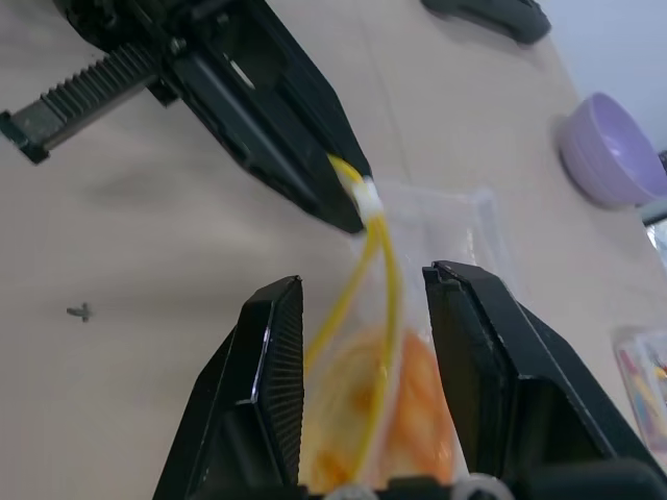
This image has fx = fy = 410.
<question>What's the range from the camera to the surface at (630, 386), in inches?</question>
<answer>12.4 in</answer>
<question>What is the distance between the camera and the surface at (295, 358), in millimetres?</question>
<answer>83 mm</answer>
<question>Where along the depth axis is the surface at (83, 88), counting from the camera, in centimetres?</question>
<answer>11.0 cm</answer>
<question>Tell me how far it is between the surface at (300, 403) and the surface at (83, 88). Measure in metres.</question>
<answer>0.101 m</answer>
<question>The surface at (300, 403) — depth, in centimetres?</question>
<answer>8.1 cm</answer>
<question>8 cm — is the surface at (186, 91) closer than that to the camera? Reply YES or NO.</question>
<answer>NO</answer>
